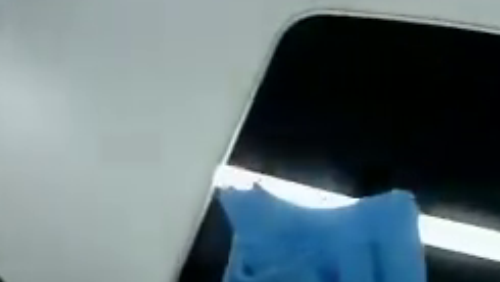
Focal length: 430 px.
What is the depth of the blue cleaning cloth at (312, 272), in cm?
12.3
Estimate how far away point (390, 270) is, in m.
0.115
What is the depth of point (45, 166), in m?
0.236
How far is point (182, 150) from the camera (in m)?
0.195
